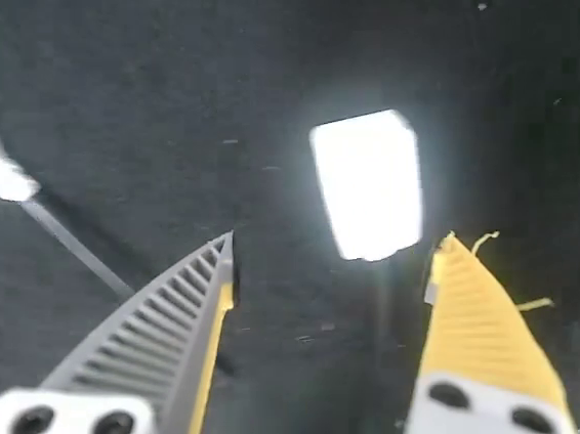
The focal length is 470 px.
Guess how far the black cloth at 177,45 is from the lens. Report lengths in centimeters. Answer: 14.5 cm
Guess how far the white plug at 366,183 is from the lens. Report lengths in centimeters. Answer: 17.1 cm
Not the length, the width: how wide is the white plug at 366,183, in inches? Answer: 1.5 in
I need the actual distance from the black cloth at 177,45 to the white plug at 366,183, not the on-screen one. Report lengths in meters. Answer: 0.081 m
